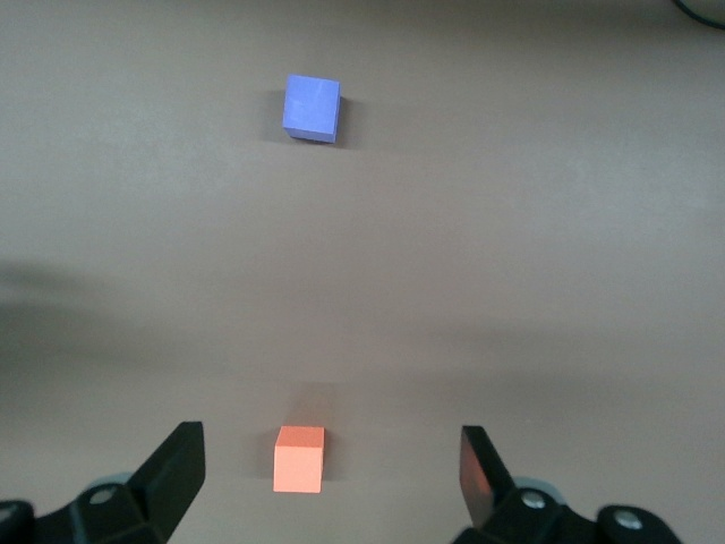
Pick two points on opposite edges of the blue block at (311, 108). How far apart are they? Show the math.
True span: about 6.2 cm
Opposite edges: (284, 105), (338, 111)
Span in the image = sqrt((338 - 284)^2 + (111 - 105)^2) = 54 px
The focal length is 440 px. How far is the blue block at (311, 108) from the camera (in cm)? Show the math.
Depth = focal length * true span / span in the image = 440 * 6.2 / 54 = 50.5 cm
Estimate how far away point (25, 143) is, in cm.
54.9
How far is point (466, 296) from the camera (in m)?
0.601
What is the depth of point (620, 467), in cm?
64.2
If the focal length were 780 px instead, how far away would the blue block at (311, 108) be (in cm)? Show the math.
Depth = focal length * true span / span in the image = 780 * 6.2 / 54 = 89.6 cm
